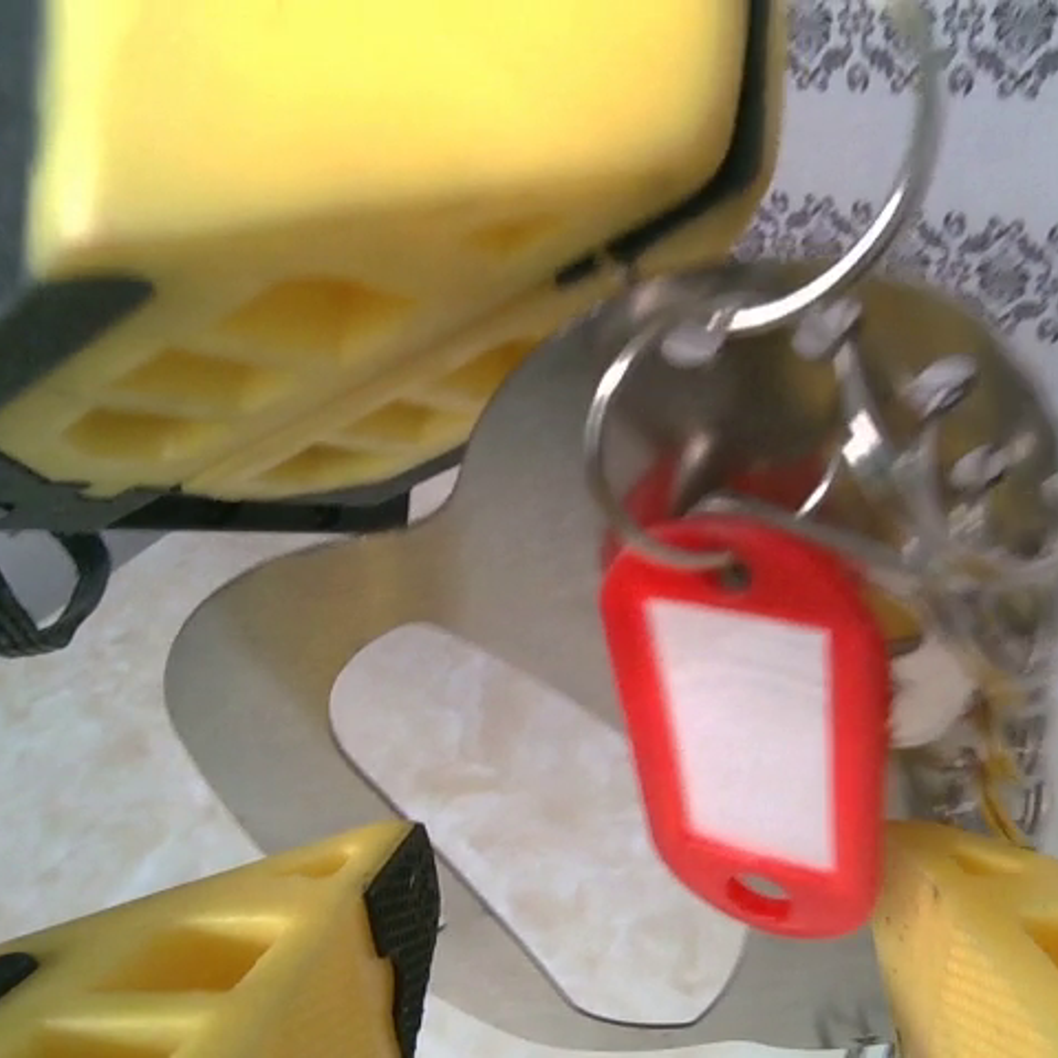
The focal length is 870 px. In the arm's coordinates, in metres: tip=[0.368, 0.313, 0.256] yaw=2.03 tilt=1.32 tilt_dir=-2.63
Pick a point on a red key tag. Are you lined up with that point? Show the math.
Red key tag: at (750, 666)
Where the gripper would land, going straight down: (652, 865)
Error right in the image ≈ 0.015 m
Error up in the image ≈ -0.004 m
Image right, in the arm's axes = (cos(yaw), sin(yaw)) = (cos(2.03), sin(2.03)) = (-0.443, 0.896)
Image up, in the arm's axes = (-sin(yaw), cos(yaw)) = (-0.896, -0.443)
Move = error right * image right + error up * image up = 0.015 * (-0.443, 0.896) + (-0.004) * (-0.896, -0.443) = (-0.003, 0.015) m
Target = tip + move = (0.368, 0.313) + (-0.003, 0.015) = (0.365, 0.328) m
Distance to move = sqrt((-0.003)^2 + 0.015^2) = 0.015 m
Lined up (within 0.02 m)? 0.015 < 0.02, so yes
